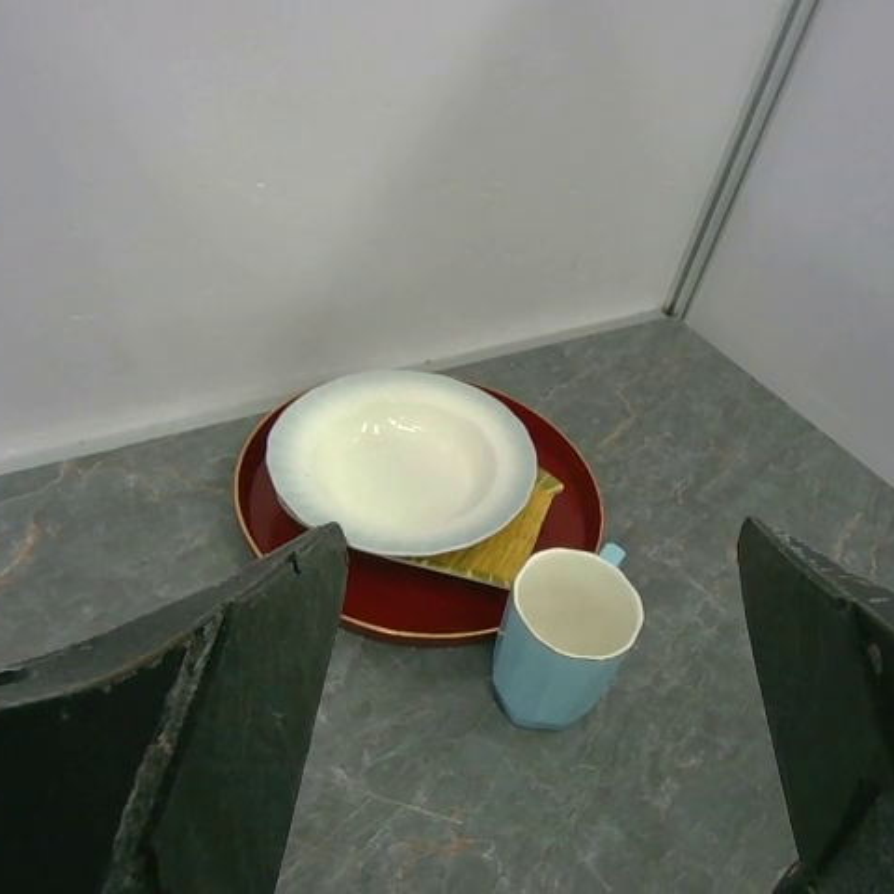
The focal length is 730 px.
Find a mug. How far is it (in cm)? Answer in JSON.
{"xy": [570, 624], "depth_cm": 43.5}
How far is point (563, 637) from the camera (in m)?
0.427
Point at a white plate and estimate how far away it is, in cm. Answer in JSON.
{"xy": [414, 460], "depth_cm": 61.3}
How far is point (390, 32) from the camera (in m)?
0.550
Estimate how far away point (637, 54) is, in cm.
71.5
